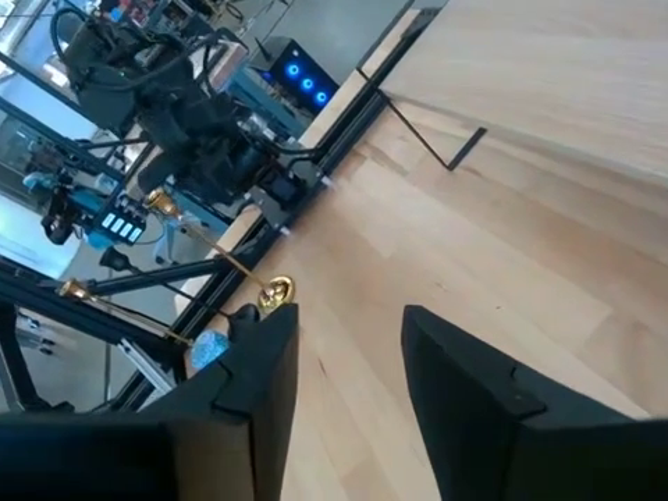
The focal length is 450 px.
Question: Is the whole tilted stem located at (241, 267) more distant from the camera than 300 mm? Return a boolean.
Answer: True

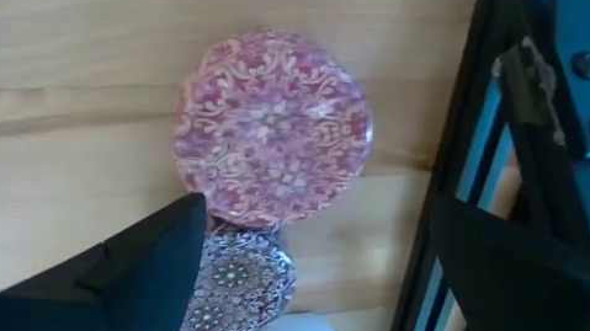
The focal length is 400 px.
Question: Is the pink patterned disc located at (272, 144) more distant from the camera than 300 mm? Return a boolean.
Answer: False

